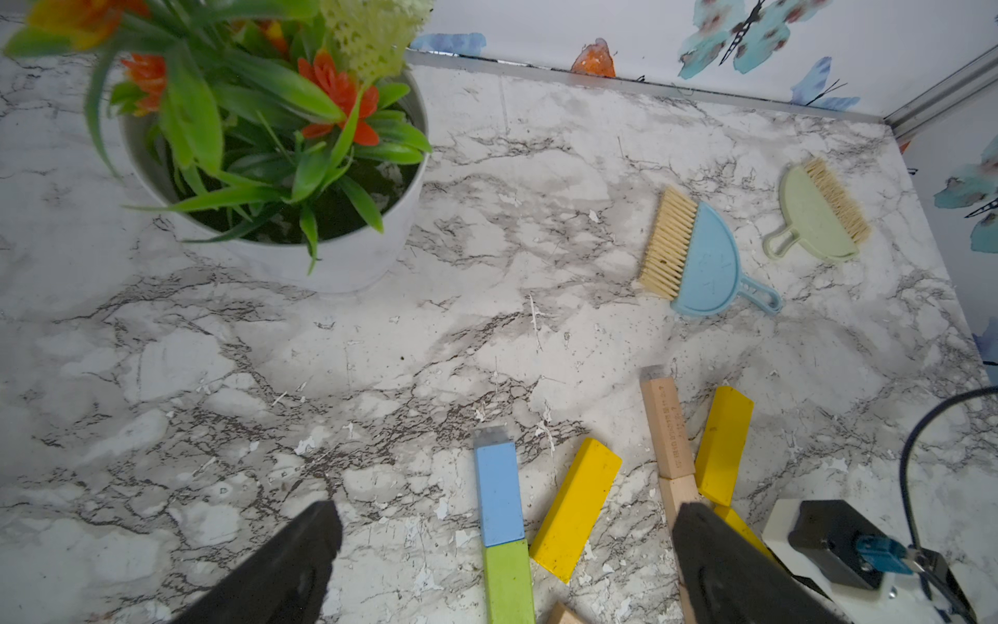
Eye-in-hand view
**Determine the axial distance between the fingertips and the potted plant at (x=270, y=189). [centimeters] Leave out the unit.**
7.1

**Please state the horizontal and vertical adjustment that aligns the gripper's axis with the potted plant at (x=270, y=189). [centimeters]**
8.5 to the left, then 7.0 up

